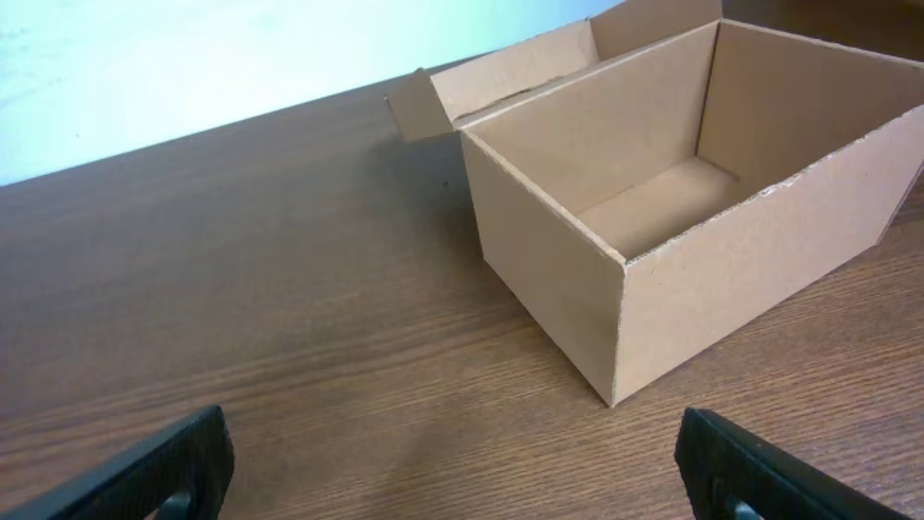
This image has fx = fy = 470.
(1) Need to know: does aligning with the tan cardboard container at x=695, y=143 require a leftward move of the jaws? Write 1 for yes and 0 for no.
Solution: 0
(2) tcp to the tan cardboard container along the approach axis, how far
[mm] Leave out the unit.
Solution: 292
